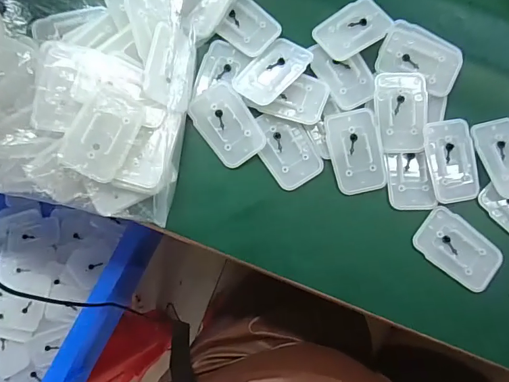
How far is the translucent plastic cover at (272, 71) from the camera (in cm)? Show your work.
Edge pixels: (244, 97), (299, 45)
True size ≈ 6.5 cm
Apparent size = sqrt((299 - 244)^2 + (97 - 45)^2) = 76 px
Focal length ≈ 390 px
Distance from the camera = focal length * true size / apparent size = 390 * 6.5 / 76 = 33.4 cm
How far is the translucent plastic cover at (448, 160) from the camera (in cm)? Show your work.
Edge pixels: (444, 120), (458, 202)
True size ≈ 7.0 cm
Apparent size = sqrt((458 - 444)^2 + (202 - 120)^2) = 83 px
Distance from the camera = focal length * true size / apparent size = 390 * 7.0 / 83 = 32.9 cm
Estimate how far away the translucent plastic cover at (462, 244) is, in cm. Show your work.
Edge pixels: (422, 222), (494, 275)
True size ≈ 7.4 cm
Apparent size = sqrt((494 - 422)^2 + (275 - 222)^2) = 89 px
Distance from the camera = focal length * true size / apparent size = 390 * 7.4 / 89 = 32.4 cm
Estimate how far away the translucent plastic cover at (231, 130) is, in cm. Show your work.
Edge pixels: (202, 91), (251, 157)
True size ≈ 7.1 cm
Apparent size = sqrt((251 - 202)^2 + (157 - 91)^2) = 82 px
Distance from the camera = focal length * true size / apparent size = 390 * 7.1 / 82 = 33.8 cm
